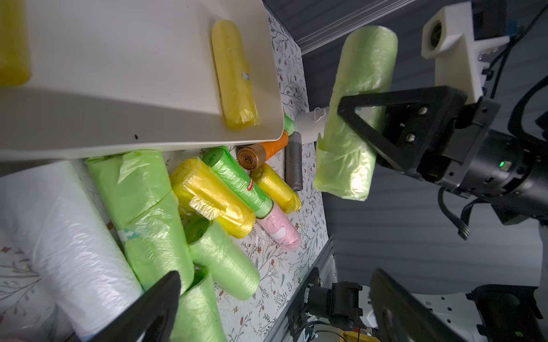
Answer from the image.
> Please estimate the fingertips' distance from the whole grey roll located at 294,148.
roughly 42.0 centimetres
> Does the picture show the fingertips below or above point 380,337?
above
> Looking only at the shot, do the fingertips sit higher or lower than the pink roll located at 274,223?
lower
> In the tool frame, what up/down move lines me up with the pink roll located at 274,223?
down: 15.5 centimetres
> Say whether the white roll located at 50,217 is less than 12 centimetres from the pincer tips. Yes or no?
no
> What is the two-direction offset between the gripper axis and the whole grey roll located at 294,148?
right: 5.4 centimetres, down: 9.0 centimetres
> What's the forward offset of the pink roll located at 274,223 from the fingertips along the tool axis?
roughly 21.4 centimetres
